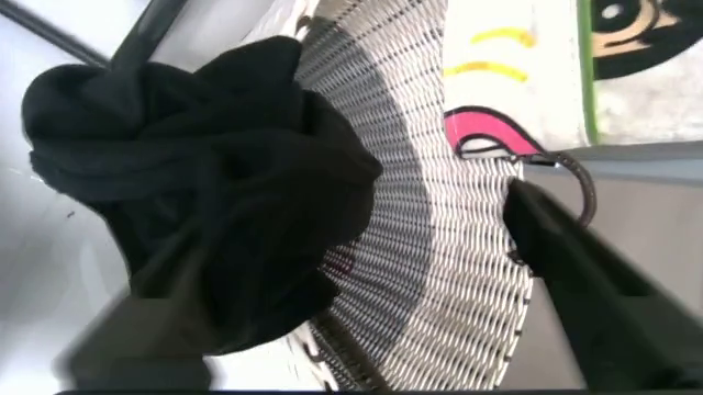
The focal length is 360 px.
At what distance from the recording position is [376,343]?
50.6 cm

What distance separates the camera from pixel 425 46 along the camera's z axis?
0.370 m

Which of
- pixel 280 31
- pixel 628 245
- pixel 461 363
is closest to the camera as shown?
pixel 280 31

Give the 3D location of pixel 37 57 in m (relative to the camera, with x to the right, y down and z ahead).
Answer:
(-0.399, -0.180, 0.453)

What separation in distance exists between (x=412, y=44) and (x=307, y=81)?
0.169 meters

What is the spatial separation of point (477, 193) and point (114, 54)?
0.529m

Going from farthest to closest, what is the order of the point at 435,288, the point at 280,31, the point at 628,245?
the point at 628,245 → the point at 435,288 → the point at 280,31

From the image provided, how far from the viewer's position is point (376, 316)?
1.747 ft

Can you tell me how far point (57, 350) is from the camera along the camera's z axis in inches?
19.59

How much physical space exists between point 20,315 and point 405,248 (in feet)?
1.751

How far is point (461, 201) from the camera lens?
1.483 ft

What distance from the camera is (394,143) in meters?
0.488

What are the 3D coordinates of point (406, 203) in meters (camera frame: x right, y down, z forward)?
(0.086, 0.009, 0.530)

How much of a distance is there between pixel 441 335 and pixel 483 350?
2.29 inches

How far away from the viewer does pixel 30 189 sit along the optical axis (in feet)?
1.510

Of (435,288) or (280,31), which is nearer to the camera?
(280,31)

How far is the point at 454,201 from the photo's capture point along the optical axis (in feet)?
1.514

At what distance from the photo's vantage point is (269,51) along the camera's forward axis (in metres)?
0.186

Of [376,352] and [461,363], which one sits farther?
[376,352]

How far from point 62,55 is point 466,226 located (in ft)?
1.894

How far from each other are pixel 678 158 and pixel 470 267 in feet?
3.114

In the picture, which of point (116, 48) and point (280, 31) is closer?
point (280, 31)

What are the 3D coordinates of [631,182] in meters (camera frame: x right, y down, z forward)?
(0.715, -0.038, 0.895)
